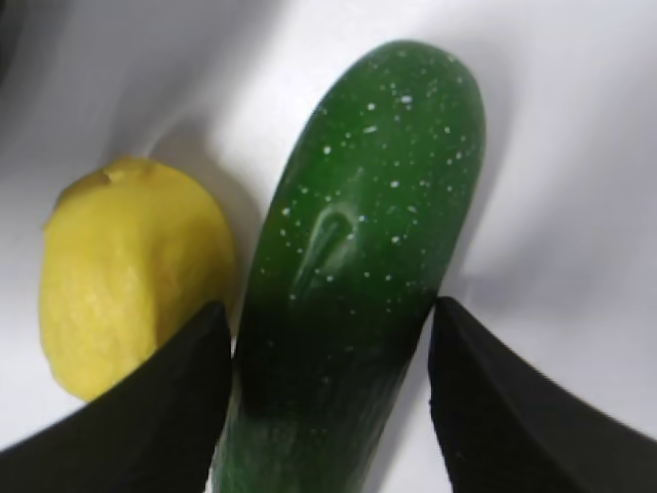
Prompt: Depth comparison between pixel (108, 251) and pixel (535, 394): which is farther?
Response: Pixel (108, 251).

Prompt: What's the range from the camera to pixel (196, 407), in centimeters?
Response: 9.2 centimetres.

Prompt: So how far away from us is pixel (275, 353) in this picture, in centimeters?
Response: 10.9 centimetres.

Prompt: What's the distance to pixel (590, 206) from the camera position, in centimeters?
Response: 11.7 centimetres.

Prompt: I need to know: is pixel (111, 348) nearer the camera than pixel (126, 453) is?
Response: Nope.

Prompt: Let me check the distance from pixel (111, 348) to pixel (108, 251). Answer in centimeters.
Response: 2.3 centimetres.

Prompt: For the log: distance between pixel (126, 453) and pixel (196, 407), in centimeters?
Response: 3.0 centimetres.

